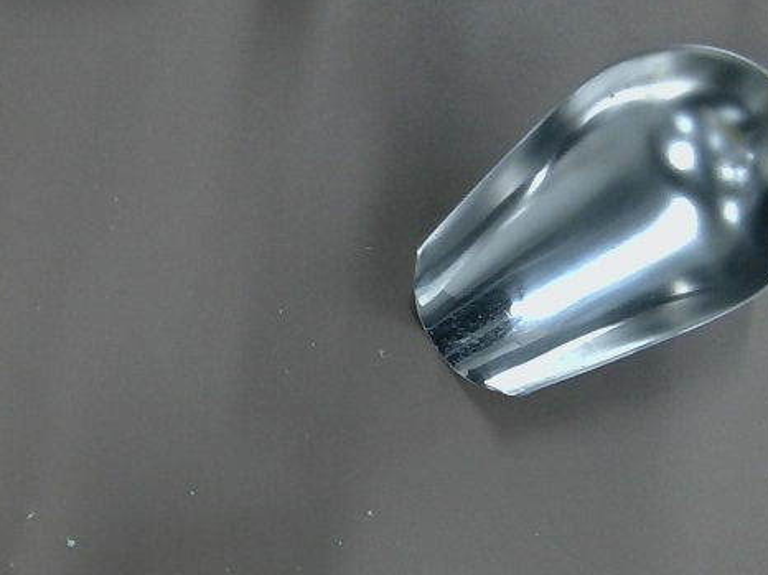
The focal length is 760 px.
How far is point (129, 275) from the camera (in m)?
0.310
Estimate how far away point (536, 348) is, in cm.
28.6
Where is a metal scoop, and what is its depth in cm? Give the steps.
Position in the image: (620, 218)
Endpoints: (608, 69), (715, 319)
Size in pixels = √((715 − 608)² + (319 − 69)²) = 272 px
Physical size ≈ 9.8 cm
Distance from the camera = focal length × physical size / size in pixels = 760 × 9.8 / 272 = 27.4 cm
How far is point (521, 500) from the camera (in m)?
0.296
